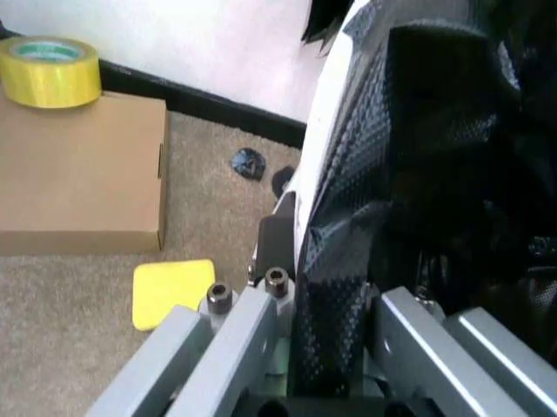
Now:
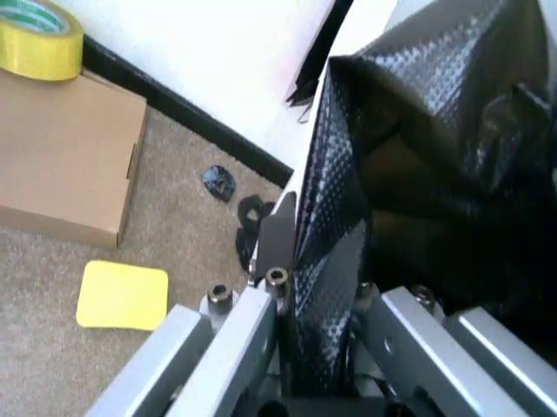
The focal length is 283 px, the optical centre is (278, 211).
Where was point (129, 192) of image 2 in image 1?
[163, 192]
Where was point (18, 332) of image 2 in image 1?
[84, 348]
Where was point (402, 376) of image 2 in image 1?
on the gripper
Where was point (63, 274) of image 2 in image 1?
[115, 287]
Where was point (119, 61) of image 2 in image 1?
[134, 73]
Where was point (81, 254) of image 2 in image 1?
[129, 263]
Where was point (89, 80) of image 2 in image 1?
[110, 98]
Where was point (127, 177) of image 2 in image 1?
[158, 176]
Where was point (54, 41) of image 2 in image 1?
[72, 67]
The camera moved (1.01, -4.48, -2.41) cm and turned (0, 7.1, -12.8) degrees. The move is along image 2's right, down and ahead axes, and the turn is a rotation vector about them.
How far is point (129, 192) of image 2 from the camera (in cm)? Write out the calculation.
Same point in image 1: (163, 192)
Lens distortion: small
With the camera's turn undone = (163, 192) rotated by (0, -7.1, 12.8) degrees = (128, 160)
Parallax in y = 160 − 192 = -32 px
Pixels from centre = 160 − 211 = -51 px
Depth = (focal length × move down − pixels from centre × move ahead) ÷ parallax = (283 × (-4.48) − (-51) × (-2.41)) ÷ (-32) = (-1267.84 − 122.91) ÷ (-32) = -1390.75 ÷ (-32) = 43.5 cm
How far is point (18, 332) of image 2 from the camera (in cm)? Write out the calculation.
Same point in image 1: (84, 348)
Lens distortion: small, but non-square pixels can throw off triangulation
Estimated depth ≈ 35.0 cm
